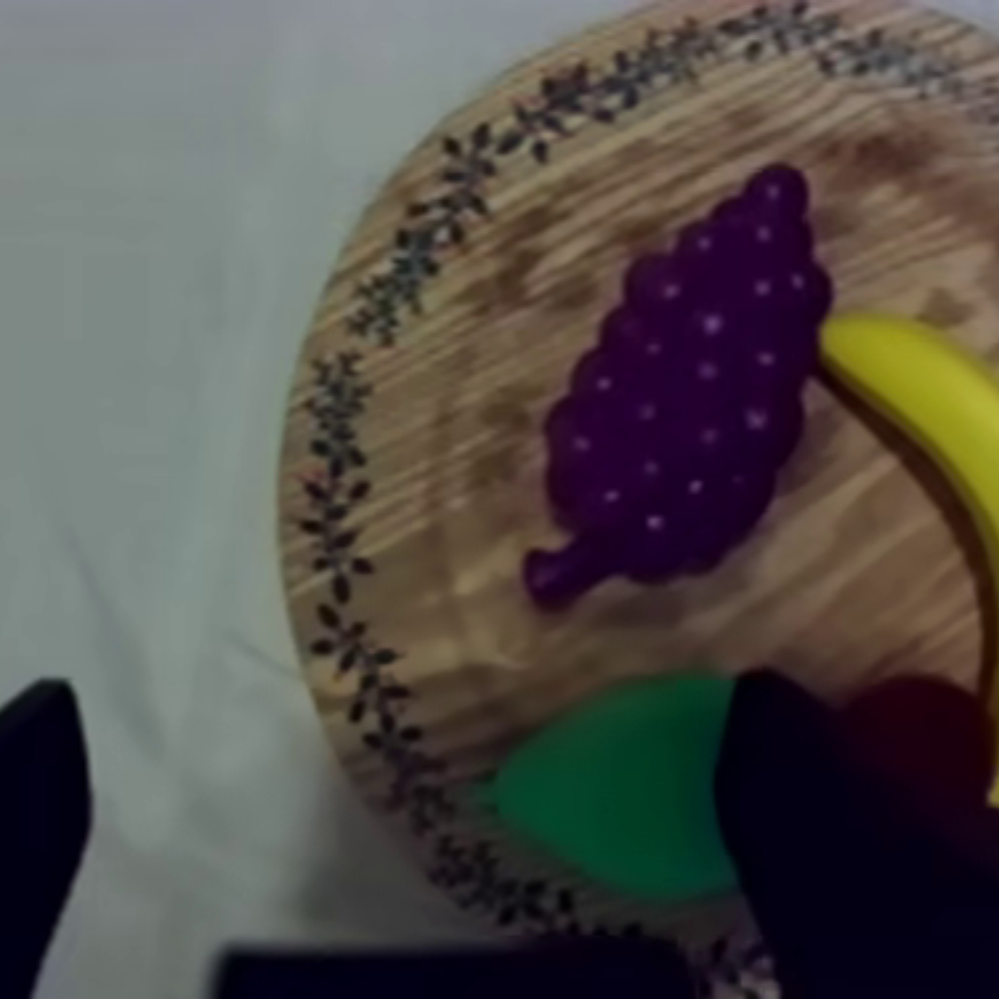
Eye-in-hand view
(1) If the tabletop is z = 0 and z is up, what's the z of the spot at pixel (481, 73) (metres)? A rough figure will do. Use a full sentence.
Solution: The spot at pixel (481, 73) is 0.00m above the tabletop.
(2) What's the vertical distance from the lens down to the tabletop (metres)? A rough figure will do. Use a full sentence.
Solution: The camera is 0.32m above the tabletop.
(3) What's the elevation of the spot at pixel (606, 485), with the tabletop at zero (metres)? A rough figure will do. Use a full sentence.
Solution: Measured up from the tabletop, the spot at pixel (606, 485) is at 0.05m.
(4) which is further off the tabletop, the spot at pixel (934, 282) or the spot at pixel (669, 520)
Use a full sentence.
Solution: The one that's higher is the spot at pixel (669, 520).
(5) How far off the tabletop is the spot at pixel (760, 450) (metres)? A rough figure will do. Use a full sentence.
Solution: Measured up from the tabletop, the spot at pixel (760, 450) is at 0.04m.
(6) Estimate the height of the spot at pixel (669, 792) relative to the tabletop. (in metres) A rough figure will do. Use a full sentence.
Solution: Measured up from the tabletop, the spot at pixel (669, 792) is at 0.06m.
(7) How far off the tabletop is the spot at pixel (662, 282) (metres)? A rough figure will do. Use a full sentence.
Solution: Measured up from the tabletop, the spot at pixel (662, 282) is at 0.05m.
